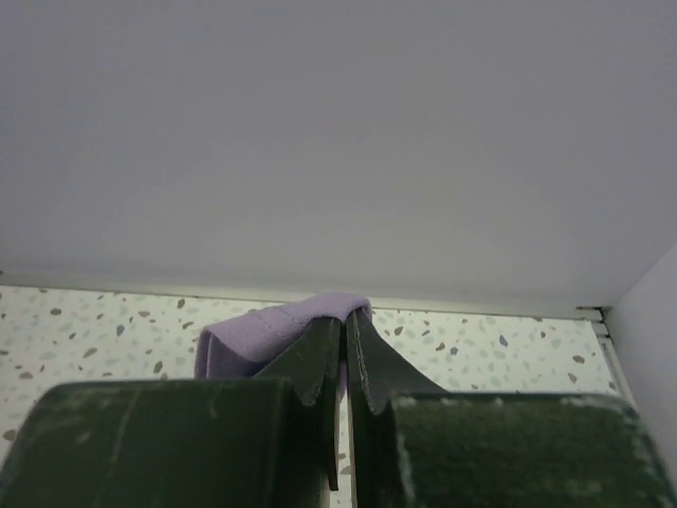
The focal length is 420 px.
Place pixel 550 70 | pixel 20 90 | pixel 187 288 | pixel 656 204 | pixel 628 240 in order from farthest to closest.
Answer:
1. pixel 187 288
2. pixel 628 240
3. pixel 656 204
4. pixel 20 90
5. pixel 550 70

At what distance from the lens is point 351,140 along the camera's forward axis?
0.518 m

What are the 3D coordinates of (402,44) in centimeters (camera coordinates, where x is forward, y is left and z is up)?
(42.9, -5.8, 22.4)

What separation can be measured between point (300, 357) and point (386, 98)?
0.437 meters

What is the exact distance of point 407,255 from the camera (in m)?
0.672

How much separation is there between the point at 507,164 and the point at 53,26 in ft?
1.763

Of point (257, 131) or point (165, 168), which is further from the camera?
point (165, 168)

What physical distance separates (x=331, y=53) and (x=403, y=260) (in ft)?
1.138

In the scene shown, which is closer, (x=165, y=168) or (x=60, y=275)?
(x=165, y=168)

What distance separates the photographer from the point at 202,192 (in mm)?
592

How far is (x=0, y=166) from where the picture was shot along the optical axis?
22.58 inches

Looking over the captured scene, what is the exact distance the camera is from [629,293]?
71.0 centimetres

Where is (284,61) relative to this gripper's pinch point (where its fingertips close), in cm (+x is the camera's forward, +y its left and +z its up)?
(29.8, 6.7, 23.3)

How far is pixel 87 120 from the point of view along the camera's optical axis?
20.13 inches

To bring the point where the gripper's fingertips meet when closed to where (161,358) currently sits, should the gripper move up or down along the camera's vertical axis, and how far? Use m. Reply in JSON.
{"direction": "down", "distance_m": 0.136}

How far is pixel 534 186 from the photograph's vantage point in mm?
557

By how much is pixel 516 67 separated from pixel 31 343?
2.624 ft

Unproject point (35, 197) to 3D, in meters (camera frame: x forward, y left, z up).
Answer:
(0.613, 0.464, 0.094)

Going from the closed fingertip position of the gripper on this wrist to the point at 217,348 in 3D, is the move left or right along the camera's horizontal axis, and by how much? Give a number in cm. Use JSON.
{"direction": "left", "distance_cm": 3.7}

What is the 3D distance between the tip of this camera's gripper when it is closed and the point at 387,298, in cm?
60.2

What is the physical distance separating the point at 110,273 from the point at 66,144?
0.273 m

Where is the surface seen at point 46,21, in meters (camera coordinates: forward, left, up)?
(0.427, 0.312, 0.248)

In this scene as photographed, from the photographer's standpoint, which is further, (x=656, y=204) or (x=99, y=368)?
(x=99, y=368)

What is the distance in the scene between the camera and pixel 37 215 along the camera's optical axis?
0.642 m

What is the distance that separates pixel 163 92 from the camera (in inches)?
18.88

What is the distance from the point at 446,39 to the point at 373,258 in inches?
13.67

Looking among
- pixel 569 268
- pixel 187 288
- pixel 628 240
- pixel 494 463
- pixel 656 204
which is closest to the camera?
pixel 494 463
